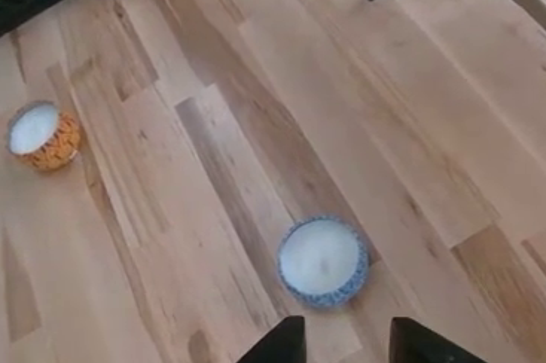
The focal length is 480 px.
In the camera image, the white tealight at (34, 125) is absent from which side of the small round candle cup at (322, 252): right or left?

right

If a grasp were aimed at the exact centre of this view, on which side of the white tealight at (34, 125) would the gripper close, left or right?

right

